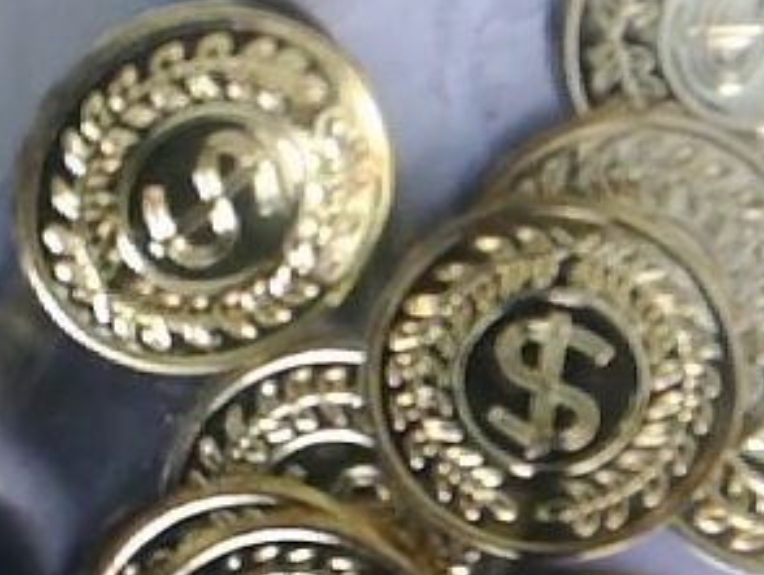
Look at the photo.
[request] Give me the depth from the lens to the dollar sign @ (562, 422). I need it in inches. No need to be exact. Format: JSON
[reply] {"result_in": 5}
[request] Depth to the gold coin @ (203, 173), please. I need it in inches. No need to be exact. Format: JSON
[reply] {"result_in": 4}
